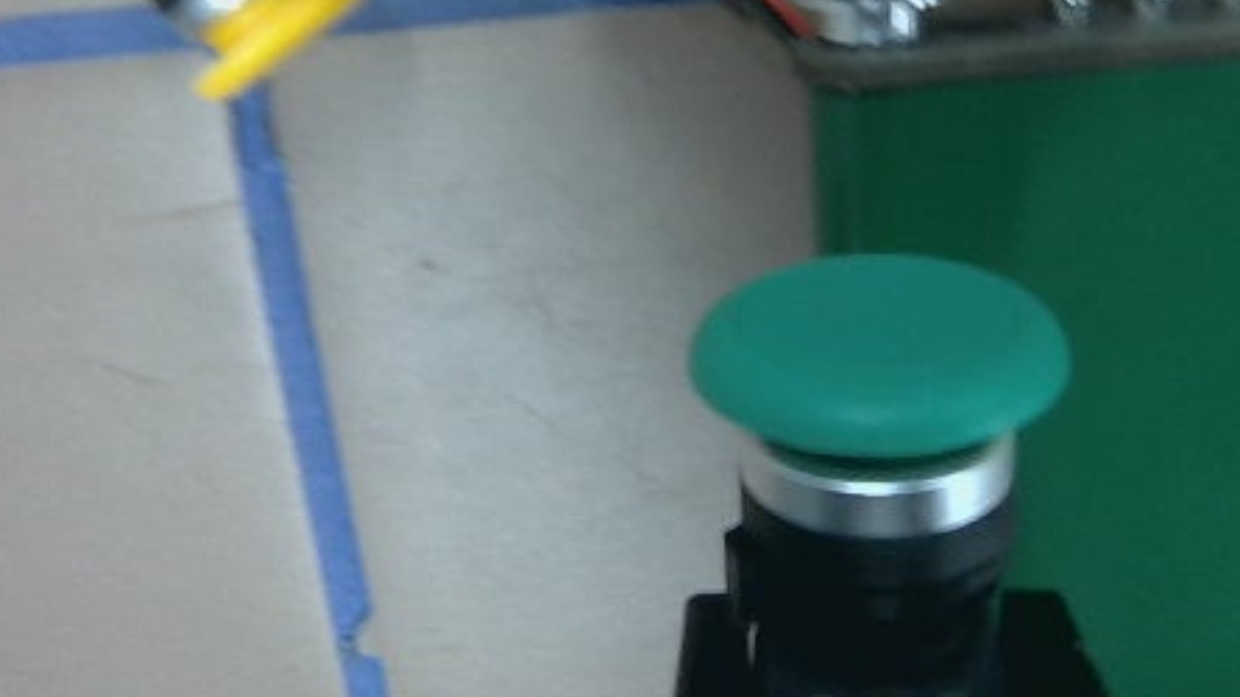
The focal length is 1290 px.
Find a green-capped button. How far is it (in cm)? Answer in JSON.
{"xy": [848, 355], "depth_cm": 12.6}
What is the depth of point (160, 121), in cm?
27.0
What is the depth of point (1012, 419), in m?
0.124
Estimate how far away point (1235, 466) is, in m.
0.243
